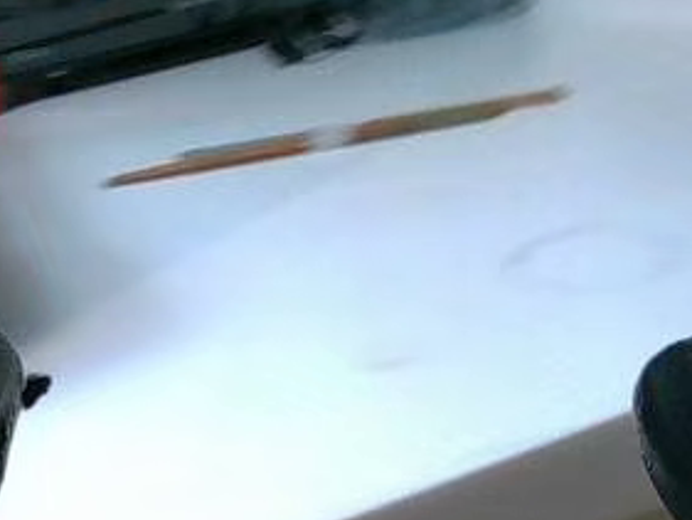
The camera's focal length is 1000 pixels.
1. Is the separation between point (370,405) and the camera under 52 cm? Write 1 for yes and 0 for no.
1
2. Could you work out the distance between point (355,242) and point (478,370), in centimeters?
12.2 cm
3. Can you see whether point (107,370) or point (355,242) is farther from the camera?
Point (355,242)
4. Where along the depth axis is point (456,373), counting from the camera, in centimeters?
29.2 cm
